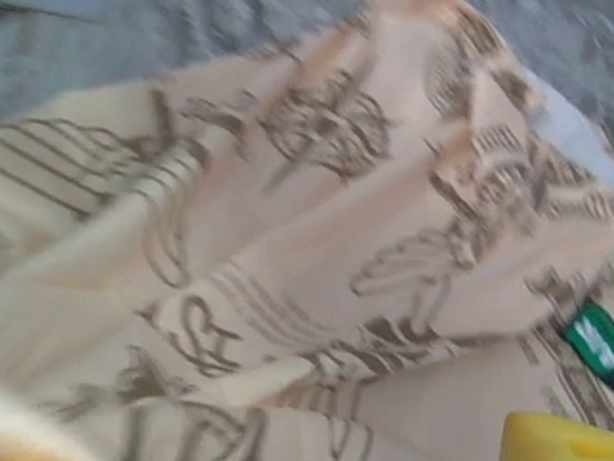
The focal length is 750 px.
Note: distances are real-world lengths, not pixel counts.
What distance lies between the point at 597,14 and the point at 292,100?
0.282 metres

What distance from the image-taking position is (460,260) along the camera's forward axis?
35.8cm

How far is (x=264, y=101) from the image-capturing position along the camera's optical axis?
1.255 ft

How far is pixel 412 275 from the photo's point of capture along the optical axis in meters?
0.344

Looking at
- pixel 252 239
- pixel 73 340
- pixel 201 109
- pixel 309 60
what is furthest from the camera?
pixel 309 60

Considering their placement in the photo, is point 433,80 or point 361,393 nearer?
point 361,393

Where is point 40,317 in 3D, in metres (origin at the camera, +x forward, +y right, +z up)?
(0.284, -0.099, -0.032)

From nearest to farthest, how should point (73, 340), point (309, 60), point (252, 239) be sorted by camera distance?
point (73, 340)
point (252, 239)
point (309, 60)

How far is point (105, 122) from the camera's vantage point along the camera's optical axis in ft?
1.135

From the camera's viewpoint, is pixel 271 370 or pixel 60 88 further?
pixel 60 88

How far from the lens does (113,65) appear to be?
0.368 metres

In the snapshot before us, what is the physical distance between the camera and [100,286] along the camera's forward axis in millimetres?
298

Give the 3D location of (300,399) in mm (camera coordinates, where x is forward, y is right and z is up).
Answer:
(282, -2, -62)

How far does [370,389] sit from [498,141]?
0.545 ft

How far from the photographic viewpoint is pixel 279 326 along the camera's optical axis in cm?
30.8

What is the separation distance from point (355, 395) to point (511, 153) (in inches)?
6.82

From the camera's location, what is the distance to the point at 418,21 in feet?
1.421

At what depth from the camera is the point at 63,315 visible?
0.287m

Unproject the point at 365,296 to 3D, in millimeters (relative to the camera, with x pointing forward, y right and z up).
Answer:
(329, 26, -28)

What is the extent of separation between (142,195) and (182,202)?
18 millimetres

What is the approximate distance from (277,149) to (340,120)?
44mm

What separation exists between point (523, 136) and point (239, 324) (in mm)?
200
